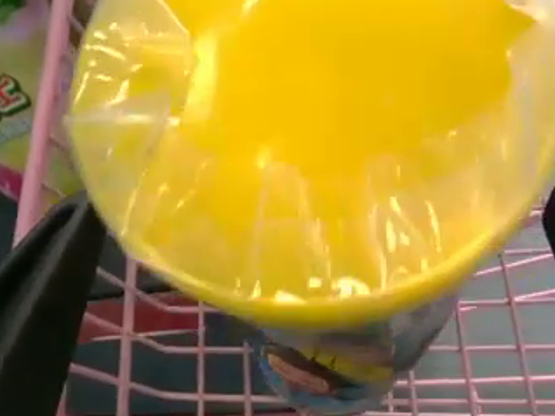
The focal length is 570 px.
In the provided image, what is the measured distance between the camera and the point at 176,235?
0.07 meters

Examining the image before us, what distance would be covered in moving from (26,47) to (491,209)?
318 millimetres

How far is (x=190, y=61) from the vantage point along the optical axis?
79 mm

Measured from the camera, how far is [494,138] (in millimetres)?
70

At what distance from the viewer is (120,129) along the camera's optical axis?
7.7 centimetres

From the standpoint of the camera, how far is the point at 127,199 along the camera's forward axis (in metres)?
0.07

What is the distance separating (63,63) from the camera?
23.4 cm

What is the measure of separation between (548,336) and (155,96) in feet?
2.77

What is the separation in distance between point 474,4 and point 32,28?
0.30 m

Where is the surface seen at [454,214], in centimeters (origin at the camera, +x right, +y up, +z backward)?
(2.2, -0.1, -7.0)

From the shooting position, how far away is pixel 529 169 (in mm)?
70

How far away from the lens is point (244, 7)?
0.260 feet

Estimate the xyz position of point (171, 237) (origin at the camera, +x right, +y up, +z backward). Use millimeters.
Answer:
(-14, -4, -72)

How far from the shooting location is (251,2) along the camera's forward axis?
79mm

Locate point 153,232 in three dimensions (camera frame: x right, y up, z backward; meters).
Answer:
(-0.016, -0.003, -0.072)
